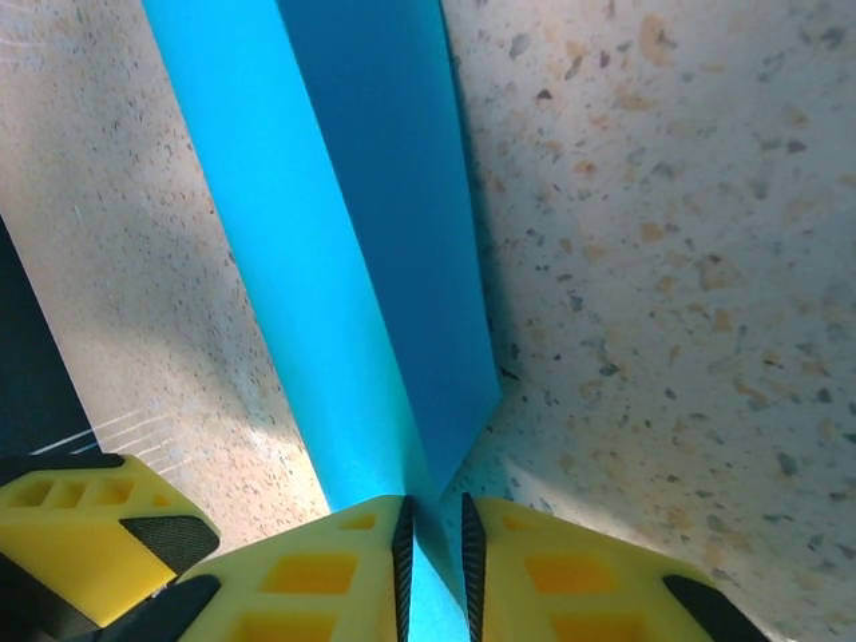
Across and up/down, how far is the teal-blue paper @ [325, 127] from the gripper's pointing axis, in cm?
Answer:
left: 1.6 centimeters; up: 6.5 centimeters
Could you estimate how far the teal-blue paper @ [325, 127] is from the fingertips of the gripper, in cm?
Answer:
6.7 centimeters
